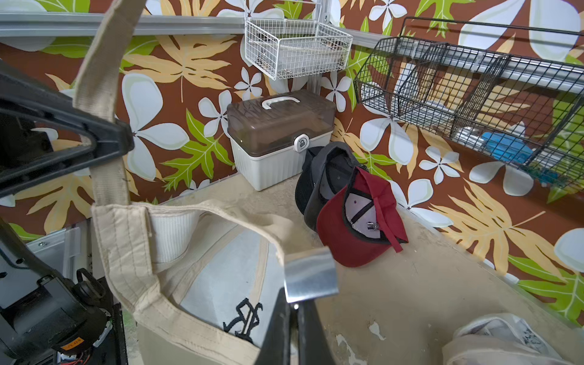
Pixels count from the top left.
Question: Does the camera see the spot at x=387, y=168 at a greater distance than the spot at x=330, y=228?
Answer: yes

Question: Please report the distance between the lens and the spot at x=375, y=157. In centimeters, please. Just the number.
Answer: 69.6

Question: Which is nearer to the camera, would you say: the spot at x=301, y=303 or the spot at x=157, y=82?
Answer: spot at x=301, y=303

